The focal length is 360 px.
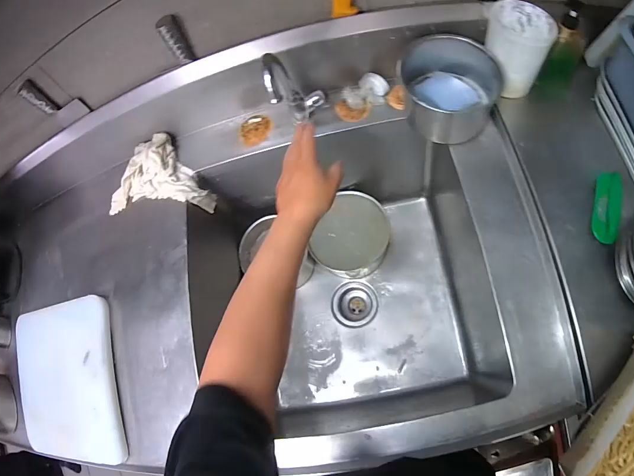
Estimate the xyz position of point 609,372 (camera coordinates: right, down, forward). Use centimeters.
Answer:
(46.0, 21.7, 40.8)

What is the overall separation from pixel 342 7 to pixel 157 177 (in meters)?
0.491

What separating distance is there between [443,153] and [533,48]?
0.953ft

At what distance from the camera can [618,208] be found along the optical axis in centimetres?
43.8

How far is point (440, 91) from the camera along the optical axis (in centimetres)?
60.4

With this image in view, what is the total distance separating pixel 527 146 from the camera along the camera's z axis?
0.552 metres

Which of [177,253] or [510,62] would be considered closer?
[510,62]

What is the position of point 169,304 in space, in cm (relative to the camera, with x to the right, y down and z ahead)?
(-28.5, 12.1, 64.4)

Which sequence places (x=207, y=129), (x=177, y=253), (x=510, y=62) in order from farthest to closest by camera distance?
(x=207, y=129) → (x=177, y=253) → (x=510, y=62)

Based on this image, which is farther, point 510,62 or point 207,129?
point 207,129

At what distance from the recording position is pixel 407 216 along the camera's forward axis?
0.994 m

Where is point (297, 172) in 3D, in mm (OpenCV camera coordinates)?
(-27, -90, 493)

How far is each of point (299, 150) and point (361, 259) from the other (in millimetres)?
409

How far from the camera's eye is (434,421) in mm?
471

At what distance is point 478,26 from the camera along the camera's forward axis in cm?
53.2

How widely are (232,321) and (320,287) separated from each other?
0.625 metres

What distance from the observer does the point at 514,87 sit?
525 mm

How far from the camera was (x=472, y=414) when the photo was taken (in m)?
0.461

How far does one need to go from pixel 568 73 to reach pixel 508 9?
0.566 ft

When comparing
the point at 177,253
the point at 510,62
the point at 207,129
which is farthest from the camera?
the point at 207,129

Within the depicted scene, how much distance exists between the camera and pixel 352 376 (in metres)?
0.875

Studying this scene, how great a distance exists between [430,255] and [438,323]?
0.590 feet
